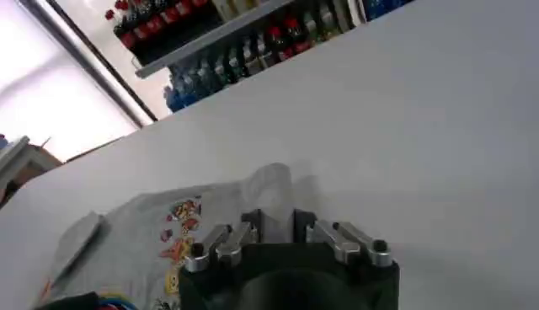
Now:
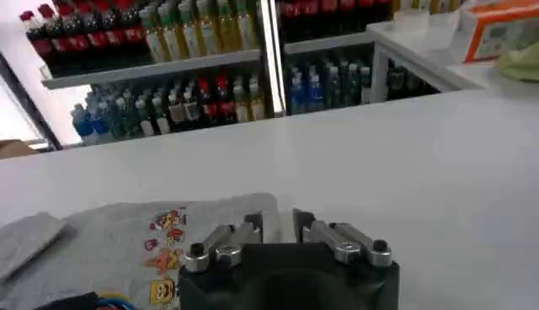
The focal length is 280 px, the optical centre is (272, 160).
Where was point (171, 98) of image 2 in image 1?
[245, 54]
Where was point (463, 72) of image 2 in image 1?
out of view
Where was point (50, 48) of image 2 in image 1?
[134, 39]
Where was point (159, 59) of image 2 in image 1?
[226, 17]
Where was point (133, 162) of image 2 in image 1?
[274, 86]
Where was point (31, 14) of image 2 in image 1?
[112, 12]
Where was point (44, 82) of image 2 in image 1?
[137, 72]
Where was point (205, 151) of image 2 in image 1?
[345, 55]
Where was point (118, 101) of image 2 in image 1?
[199, 73]
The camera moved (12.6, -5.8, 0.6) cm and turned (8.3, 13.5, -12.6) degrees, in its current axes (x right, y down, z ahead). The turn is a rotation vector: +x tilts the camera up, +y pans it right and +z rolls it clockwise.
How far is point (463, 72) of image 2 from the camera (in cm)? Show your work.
Match in image 1: out of view, so can't triangulate
Depth ≈ 53.1 cm
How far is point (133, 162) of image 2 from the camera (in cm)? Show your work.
Match in image 1: (274, 86)
Lens distortion: small
With the camera's turn undone = (274, 86) rotated by (-8.3, -13.5, 12.6) degrees = (220, 122)
Shift in x = 220 - 133 = 87 px
Pixels from centre = 220 - 272 = -52 px
Depth = (focal length * move right - pixels from centre * move ahead) / shift = (280 * 12.6 - (-52) * 0.6) / 87 = (3528 - (-31.2)) / 87 = 3559.2 / 87 = 40.9 cm
